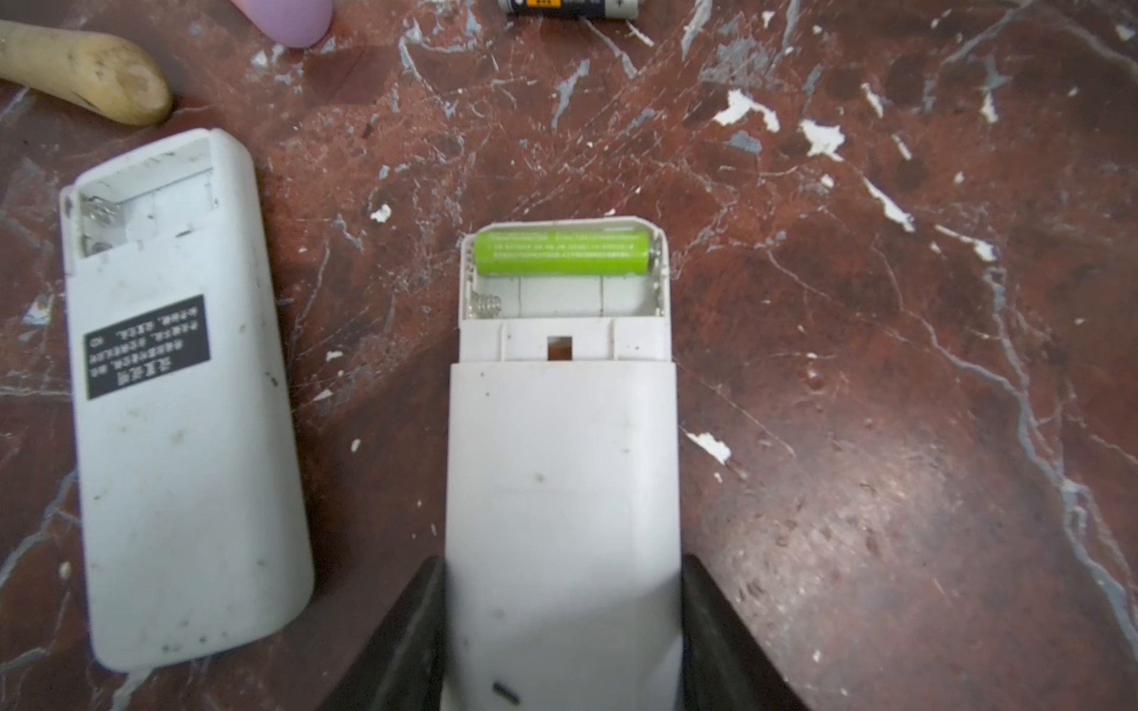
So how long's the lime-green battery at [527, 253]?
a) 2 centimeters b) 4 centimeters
b)
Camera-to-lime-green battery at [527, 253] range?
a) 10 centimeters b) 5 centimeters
a)
